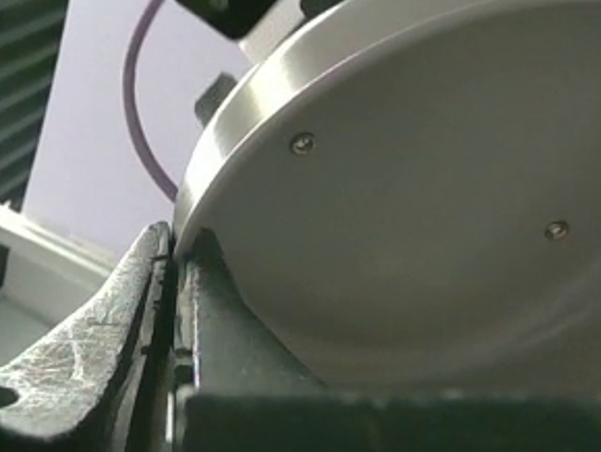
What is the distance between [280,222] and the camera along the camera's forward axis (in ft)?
0.534

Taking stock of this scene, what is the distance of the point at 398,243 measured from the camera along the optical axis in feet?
0.589

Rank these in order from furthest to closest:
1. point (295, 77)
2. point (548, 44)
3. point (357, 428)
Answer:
point (548, 44)
point (295, 77)
point (357, 428)

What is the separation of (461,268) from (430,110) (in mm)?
45

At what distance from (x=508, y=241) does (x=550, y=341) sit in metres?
0.025

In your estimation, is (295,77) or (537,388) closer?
(295,77)

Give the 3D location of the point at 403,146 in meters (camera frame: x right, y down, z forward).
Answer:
(0.020, -0.016, 0.161)

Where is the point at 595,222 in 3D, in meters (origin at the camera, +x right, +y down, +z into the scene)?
(0.061, -0.001, 0.179)

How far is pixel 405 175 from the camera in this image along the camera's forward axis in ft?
0.549

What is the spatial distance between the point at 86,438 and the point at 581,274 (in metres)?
0.152

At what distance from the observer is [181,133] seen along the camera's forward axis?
3.051ft

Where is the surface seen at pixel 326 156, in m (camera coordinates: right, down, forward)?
(0.005, -0.013, 0.156)

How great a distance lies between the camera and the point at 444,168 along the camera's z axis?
0.551 ft

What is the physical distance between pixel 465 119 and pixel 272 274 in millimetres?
49

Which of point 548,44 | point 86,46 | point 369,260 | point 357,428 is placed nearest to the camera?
point 357,428

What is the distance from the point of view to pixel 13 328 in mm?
3540

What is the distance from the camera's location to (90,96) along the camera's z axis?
95.6cm

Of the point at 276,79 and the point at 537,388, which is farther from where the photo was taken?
the point at 537,388

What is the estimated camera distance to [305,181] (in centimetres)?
15.8

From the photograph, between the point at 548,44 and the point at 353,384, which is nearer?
the point at 548,44

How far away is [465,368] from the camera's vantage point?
193mm

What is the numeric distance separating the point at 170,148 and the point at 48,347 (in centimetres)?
86.8

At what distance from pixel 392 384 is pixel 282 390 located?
113 millimetres
